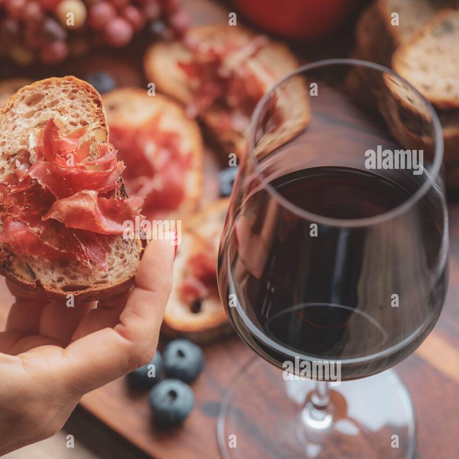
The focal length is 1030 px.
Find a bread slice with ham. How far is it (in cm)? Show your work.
Pixel: (60, 194)
Edges: (37, 83), (81, 300)
Size in pixels = sqrt((81 - 37)**2 + (300 - 83)**2) = 221 px
Actual size ~ 8.7 cm
Distance from the camera = focal length * actual size / size in pixels = 1030 * 8.7 / 221 = 40.5 cm
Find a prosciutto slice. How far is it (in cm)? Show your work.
Pixel: (64, 198)
Edges: (60, 260), (68, 133)
Size in pixels = sqrt((68 - 60)**2 + (260 - 133)**2) = 127 px
Actual size ~ 4.8 cm
Distance from the camera = focal length * actual size / size in pixels = 1030 * 4.8 / 127 = 38.9 cm
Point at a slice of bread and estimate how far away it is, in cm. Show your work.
Pixel: (3, 163)
Edges: (32, 84), (77, 300)
Size in pixels = sqrt((77 - 32)**2 + (300 - 84)**2) = 221 px
Actual size ~ 8.8 cm
Distance from the camera = focal length * actual size / size in pixels = 1030 * 8.8 / 221 = 41.0 cm
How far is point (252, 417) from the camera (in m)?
0.488
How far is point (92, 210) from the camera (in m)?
0.380
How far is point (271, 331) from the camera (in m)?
0.363
